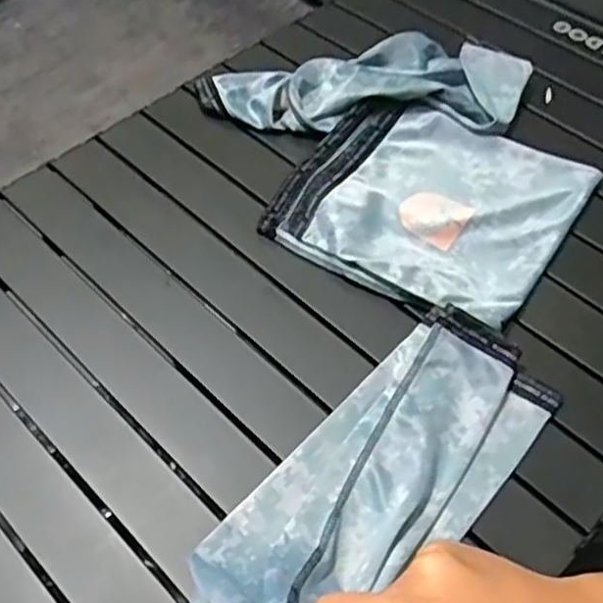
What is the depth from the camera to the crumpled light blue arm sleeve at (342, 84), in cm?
70.9
